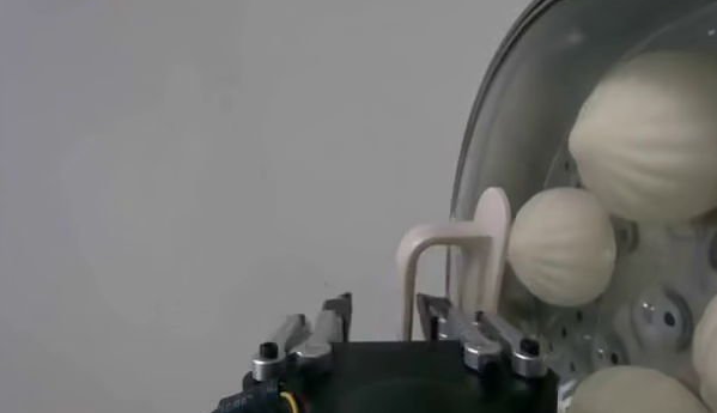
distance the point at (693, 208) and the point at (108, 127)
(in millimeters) Going straight from the point at (693, 208) to the point at (108, 127) covers 548 mm.
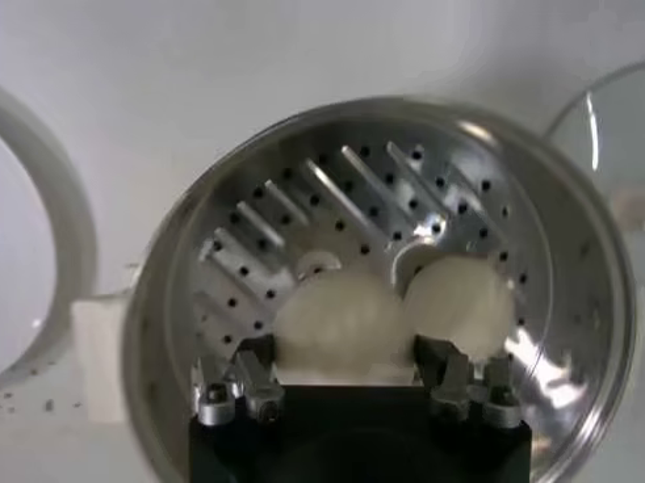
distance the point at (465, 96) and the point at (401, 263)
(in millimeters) Going straight from the point at (465, 96) to the point at (401, 263) covers 216 mm.
